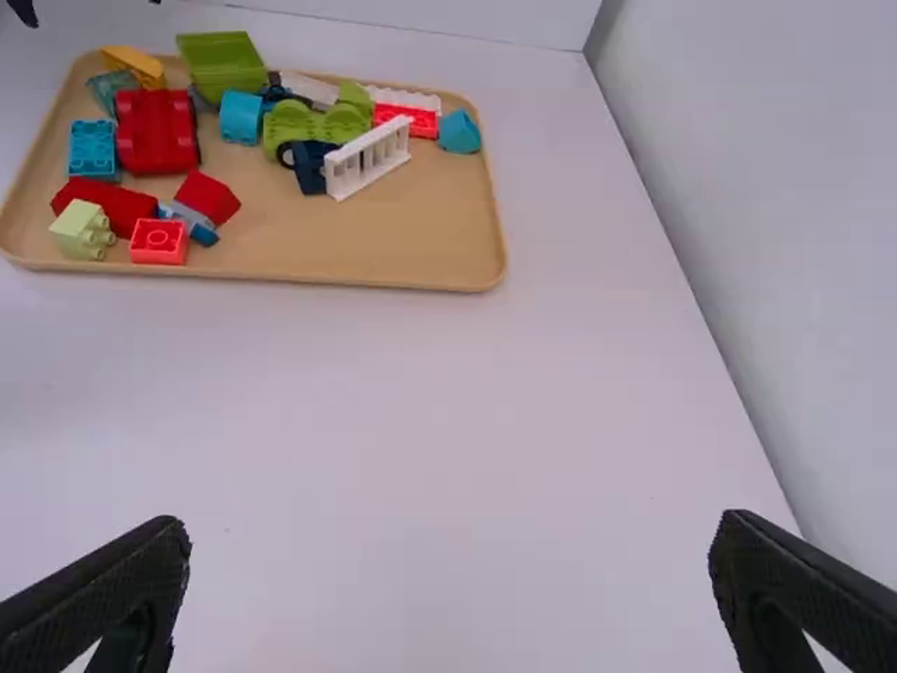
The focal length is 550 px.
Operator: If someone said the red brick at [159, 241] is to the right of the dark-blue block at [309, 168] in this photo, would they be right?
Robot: No
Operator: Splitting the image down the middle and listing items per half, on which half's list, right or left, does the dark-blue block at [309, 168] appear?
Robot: Left
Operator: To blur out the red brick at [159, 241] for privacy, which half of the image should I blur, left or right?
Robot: Left
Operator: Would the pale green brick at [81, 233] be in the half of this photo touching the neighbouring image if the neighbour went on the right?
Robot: No
